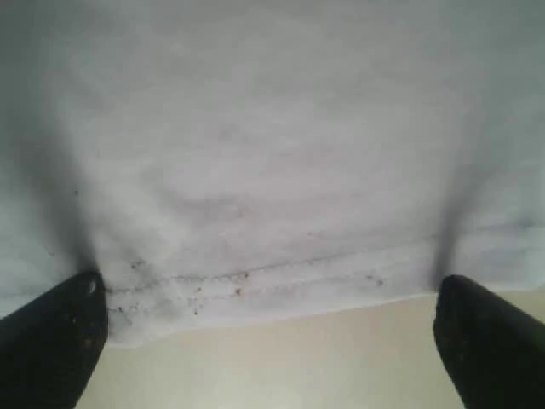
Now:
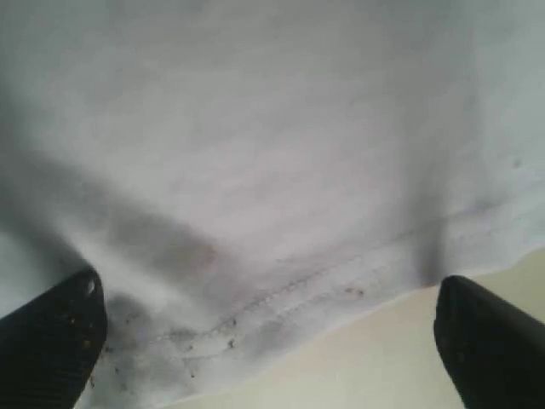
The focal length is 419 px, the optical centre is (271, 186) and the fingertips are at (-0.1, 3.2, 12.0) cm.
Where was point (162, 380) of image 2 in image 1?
[166, 315]
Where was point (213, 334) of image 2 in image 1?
[223, 279]
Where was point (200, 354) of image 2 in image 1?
[207, 295]
